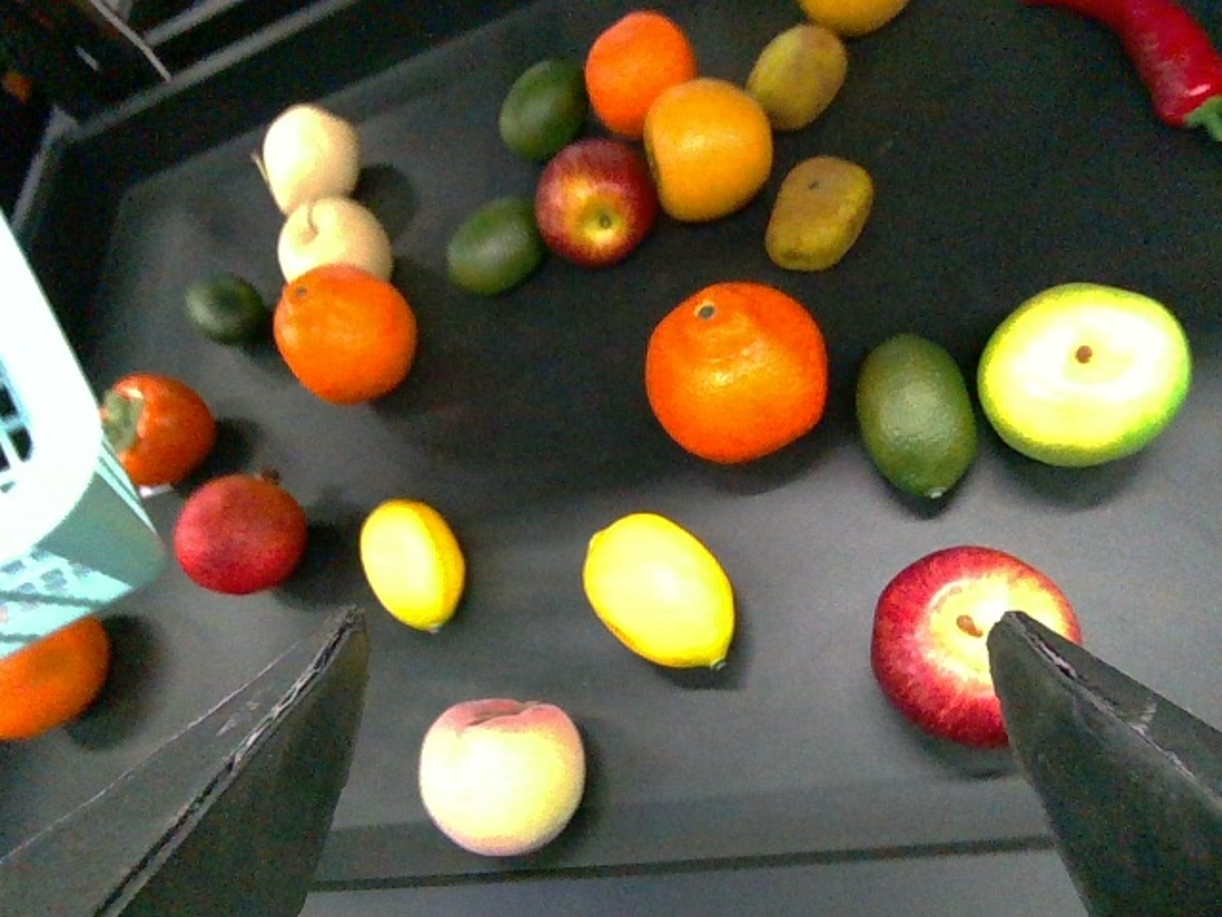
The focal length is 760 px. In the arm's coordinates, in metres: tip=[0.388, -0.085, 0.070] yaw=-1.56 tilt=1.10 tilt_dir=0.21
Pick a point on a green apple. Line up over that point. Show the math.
Green apple: pixel (1083, 373)
Going straight down, the gripper lands at: (861, 838)
Gap right in the image: about 0.124 m
Gap up in the image: about 0.169 m
Image right, in the arm's axes = (cos(yaw), sin(yaw)) = (cos(-1.56), sin(-1.56)) = (0.011, -1.000)
Image up, in the arm's axes = (-sin(yaw), cos(yaw)) = (1.000, 0.011)
Move = gap right * image right + gap up * image up = 0.124 * (0.011, -1.000) + 0.169 * (1.000, 0.011) = (0.170, -0.122) m
Goal = tip + move = (0.388, -0.085) + (0.170, -0.122) = (0.558, -0.207) m
Distance to move = sqrt(0.170^2 + (-0.122)^2) = 0.209 m
Lined up already (within 0.02 m)? 0.209 >= 0.02, so no
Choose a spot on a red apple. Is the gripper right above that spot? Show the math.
Red apple: pixel (940, 606)
Going straight down, the gripper lands at: (861, 838)
Gap right in the image: about 0.049 m
Gap up in the image: about 0.081 m
Image right, in the arm's axes = (cos(yaw), sin(yaw)) = (cos(-1.56), sin(-1.56)) = (0.011, -1.000)
Image up, in the arm's axes = (-sin(yaw), cos(yaw)) = (1.000, 0.011)
Move = gap right * image right + gap up * image up = 0.049 * (0.011, -1.000) + 0.081 * (1.000, 0.011) = (0.082, -0.048) m
Goal = tip + move = (0.388, -0.085) + (0.082, -0.048) = (0.470, -0.133) m
Distance to move = sqrt(0.082^2 + (-0.048)^2) = 0.095 m
Lined up (within 0.02 m)? 0.095 >= 0.02, so no
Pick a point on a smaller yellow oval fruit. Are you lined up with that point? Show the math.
Smaller yellow oval fruit: pixel (413, 562)
Going straight down, the gripper lands at: (861, 838)
Gap right in the image: about -0.227 m
Gap up in the image: about 0.147 m
Image right, in the arm's axes = (cos(yaw), sin(yaw)) = (cos(-1.56), sin(-1.56)) = (0.011, -1.000)
Image up, in the arm's axes = (-sin(yaw), cos(yaw)) = (1.000, 0.011)
Move = gap right * image right + gap up * image up = -0.227 * (0.011, -1.000) + 0.147 * (1.000, 0.011) = (0.145, 0.229) m
Goal = tip + move = (0.388, -0.085) + (0.145, 0.229) = (0.533, 0.144) m
Distance to move = sqrt(0.145^2 + 0.229^2) = 0.271 m
Lined up (within 0.02 m)? 0.271 >= 0.02, so no
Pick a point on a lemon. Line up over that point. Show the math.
Lemon: pixel (659, 591)
Going straight down, the gripper lands at: (861, 838)
Gap right in the image: about -0.076 m
Gap up in the image: about 0.109 m
Image right, in the arm's axes = (cos(yaw), sin(yaw)) = (cos(-1.56), sin(-1.56)) = (0.011, -1.000)
Image up, in the arm's axes = (-sin(yaw), cos(yaw)) = (1.000, 0.011)
Move = gap right * image right + gap up * image up = -0.076 * (0.011, -1.000) + 0.109 * (1.000, 0.011) = (0.108, 0.077) m
Goal = tip + move = (0.388, -0.085) + (0.108, 0.077) = (0.496, -0.008) m
Distance to move = sqrt(0.108^2 + 0.077^2) = 0.133 m
Lined up already (within 0.02 m)? 0.133 >= 0.02, so no
